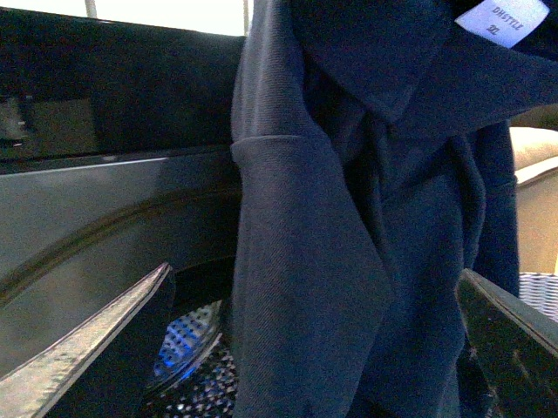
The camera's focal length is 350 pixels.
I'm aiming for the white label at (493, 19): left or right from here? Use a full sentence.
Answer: Measured against the claw, the white label at (493, 19) lies right.
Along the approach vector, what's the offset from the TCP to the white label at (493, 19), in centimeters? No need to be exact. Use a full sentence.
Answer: For the fingertips to be even with the white label at (493, 19), the arm must advance 9 cm.
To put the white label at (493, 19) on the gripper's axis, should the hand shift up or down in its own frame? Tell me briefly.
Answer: Go up.
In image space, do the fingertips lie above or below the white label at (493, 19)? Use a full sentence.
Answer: In the image, the fingertips are below the white label at (493, 19).
